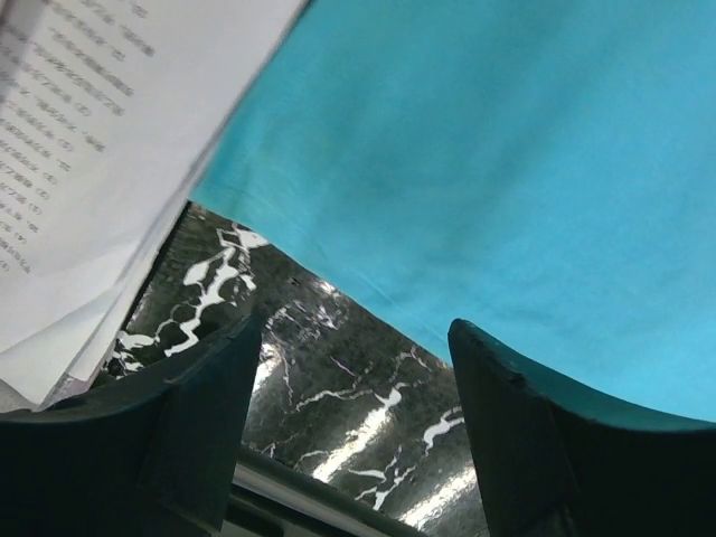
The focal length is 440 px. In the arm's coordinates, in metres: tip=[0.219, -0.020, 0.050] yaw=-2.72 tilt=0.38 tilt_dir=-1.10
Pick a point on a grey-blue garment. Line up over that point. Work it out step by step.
Grey-blue garment: pixel (493, 162)
Where the gripper would land: (357, 271)
Offset right in the image ≈ 0.051 m
Offset up in the image ≈ 0.047 m
Image right, in the arm's axes = (cos(yaw), sin(yaw)) = (cos(-2.72), sin(-2.72)) = (-0.912, -0.409)
Image up, in the arm's axes = (-sin(yaw), cos(yaw)) = (0.409, -0.912)
Move = offset right * image right + offset up * image up = 0.051 * (-0.912, -0.409) + 0.047 * (0.409, -0.912) = (-0.027, -0.064) m
Goal = tip + move = (0.219, -0.020) + (-0.027, -0.064) = (0.192, -0.084) m
Distance to move = sqrt((-0.027)^2 + (-0.064)^2) = 0.069 m
Lined up to begin with (within 0.02 m)? 0.069 >= 0.02, so no
